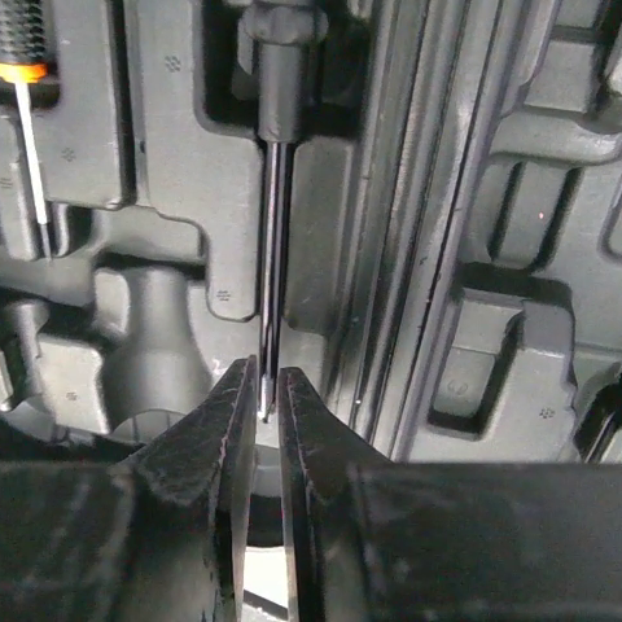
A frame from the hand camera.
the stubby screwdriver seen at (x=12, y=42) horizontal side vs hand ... left
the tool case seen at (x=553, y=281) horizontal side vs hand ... right
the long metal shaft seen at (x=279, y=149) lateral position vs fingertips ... 0.4 cm right
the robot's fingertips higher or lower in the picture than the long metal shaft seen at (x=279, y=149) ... lower
